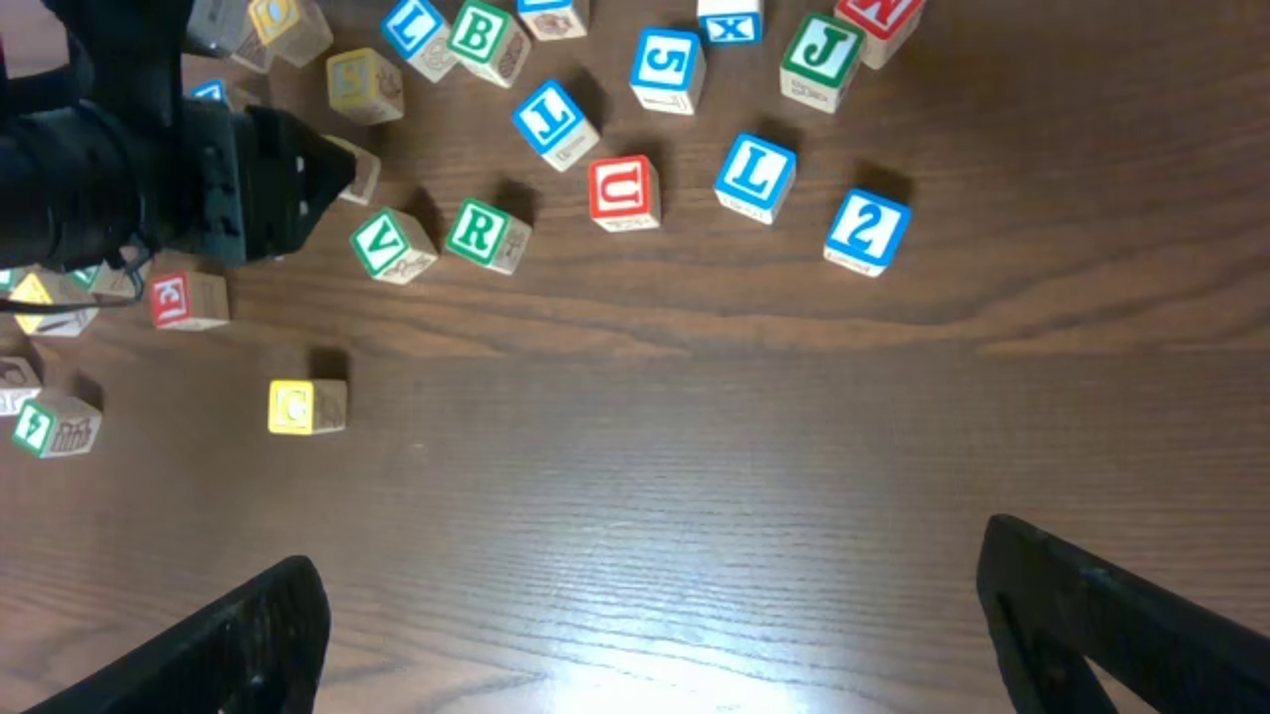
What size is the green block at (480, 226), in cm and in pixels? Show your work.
True size ~ 3.0 cm
Edge pixels: (465, 257), (491, 206)
Size in pixels = sqrt((491 - 465)**2 + (257 - 206)**2) = 57 px
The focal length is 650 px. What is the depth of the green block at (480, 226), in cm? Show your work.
Depth = focal length * true size / size in pixels = 650 * 3.0 / 57 = 34.2 cm
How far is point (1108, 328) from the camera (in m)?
0.29
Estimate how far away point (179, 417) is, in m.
0.42
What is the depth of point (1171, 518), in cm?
28.4
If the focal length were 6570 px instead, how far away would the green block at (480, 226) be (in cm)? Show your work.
Depth = focal length * true size / size in pixels = 6570 * 3.0 / 57 = 345.8 cm
